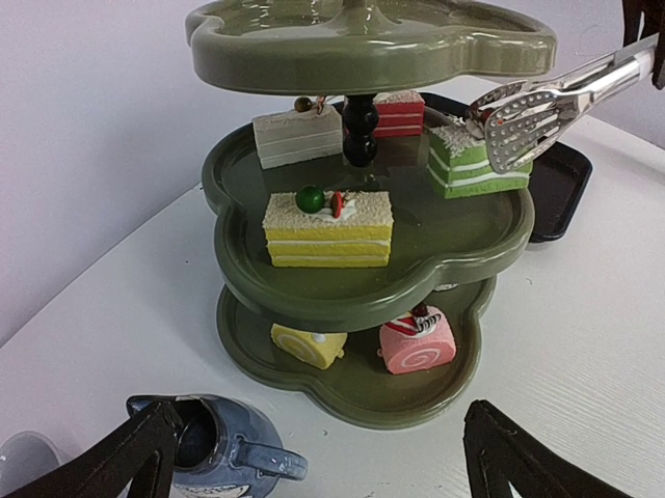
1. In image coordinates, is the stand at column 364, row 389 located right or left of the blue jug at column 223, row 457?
right
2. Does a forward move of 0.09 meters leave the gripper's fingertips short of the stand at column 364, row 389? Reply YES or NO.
YES.
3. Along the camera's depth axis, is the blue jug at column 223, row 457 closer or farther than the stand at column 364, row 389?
closer
